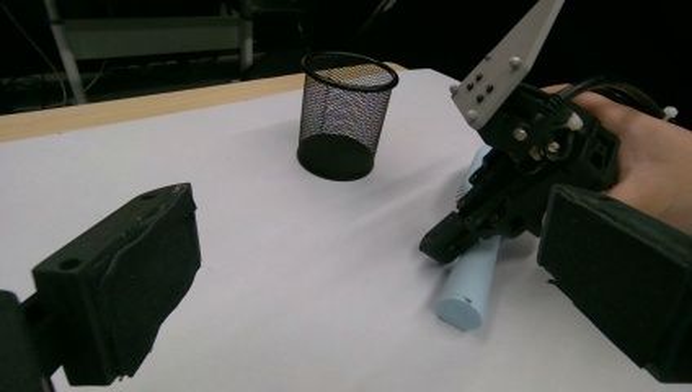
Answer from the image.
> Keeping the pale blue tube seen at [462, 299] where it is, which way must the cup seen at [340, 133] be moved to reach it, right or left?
right
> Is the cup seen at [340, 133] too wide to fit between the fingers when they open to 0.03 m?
yes
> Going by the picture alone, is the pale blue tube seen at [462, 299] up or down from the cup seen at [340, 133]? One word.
down
